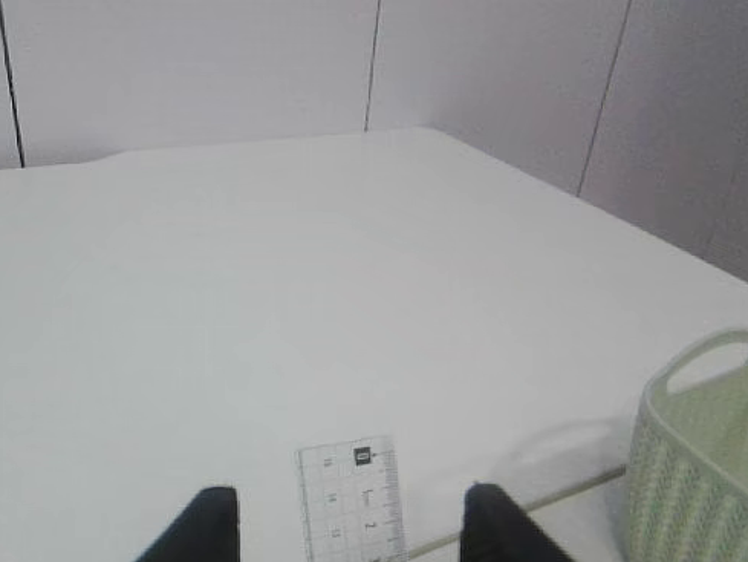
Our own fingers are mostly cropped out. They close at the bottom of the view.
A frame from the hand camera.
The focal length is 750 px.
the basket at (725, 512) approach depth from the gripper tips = 14.0 cm.
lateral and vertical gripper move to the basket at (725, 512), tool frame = 14.1 cm right / 8.8 cm down.
